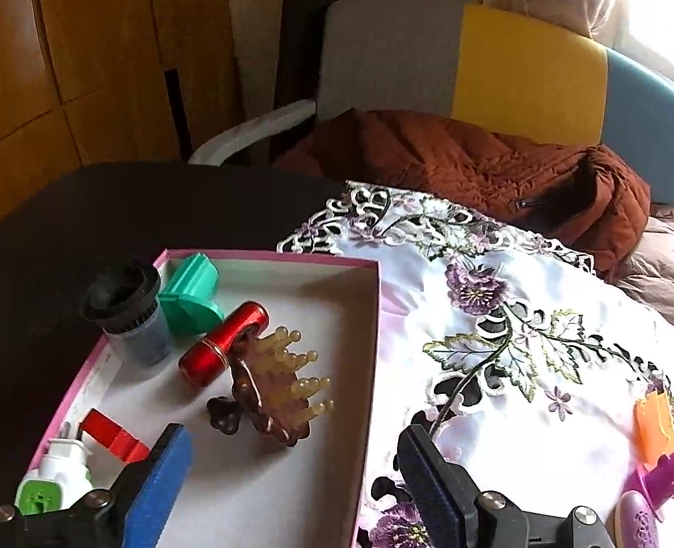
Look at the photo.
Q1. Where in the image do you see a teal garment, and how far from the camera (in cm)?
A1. This image doesn't seem to have a teal garment in it.

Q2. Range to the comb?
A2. About 15.5 centimeters from the camera.

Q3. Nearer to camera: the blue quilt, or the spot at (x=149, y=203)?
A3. I don't see any blue quilt in this image.

